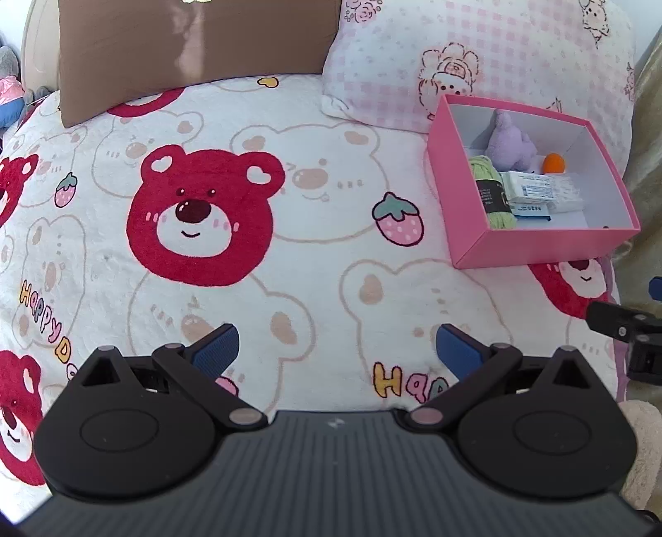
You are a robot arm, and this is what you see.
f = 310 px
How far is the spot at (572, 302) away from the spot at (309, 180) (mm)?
406 mm
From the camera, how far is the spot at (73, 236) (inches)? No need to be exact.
14 in
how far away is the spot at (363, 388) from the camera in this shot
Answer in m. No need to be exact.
0.29 m
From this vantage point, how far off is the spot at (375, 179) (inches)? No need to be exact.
16 in
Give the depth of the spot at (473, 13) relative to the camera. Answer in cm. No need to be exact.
32 cm
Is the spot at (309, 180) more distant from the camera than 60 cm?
No
